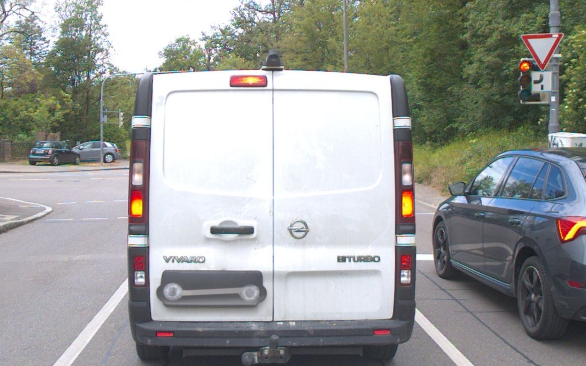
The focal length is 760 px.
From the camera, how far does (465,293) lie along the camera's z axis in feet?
25.7

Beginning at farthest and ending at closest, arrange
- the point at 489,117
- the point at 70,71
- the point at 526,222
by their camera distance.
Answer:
1. the point at 70,71
2. the point at 489,117
3. the point at 526,222

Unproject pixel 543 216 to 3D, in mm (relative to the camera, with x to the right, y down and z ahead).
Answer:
(2000, 251, 6159)

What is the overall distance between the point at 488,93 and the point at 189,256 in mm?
24419

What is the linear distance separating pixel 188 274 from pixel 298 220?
2.40 feet

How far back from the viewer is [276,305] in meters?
4.66

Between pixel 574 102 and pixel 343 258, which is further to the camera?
pixel 574 102

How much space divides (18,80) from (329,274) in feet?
174

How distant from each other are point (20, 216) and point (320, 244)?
470 inches

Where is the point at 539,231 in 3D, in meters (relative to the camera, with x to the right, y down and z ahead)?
(2.02, 0.37, 6.31)

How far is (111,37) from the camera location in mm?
66924

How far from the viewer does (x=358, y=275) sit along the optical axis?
15.3ft

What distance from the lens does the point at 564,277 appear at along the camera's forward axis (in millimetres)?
5676

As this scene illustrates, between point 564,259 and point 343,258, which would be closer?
point 343,258

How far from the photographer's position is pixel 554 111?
22383 millimetres

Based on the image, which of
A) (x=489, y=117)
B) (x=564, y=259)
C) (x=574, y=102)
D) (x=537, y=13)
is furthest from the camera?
(x=489, y=117)

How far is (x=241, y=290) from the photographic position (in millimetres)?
4699

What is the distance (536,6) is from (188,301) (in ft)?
70.3

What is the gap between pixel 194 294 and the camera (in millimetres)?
4607

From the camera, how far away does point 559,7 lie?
2217cm

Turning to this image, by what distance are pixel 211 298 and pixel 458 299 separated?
3.74m

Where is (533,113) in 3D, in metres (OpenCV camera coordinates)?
(8.21, -2.28, 26.17)

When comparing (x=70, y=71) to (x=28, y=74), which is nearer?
(x=28, y=74)
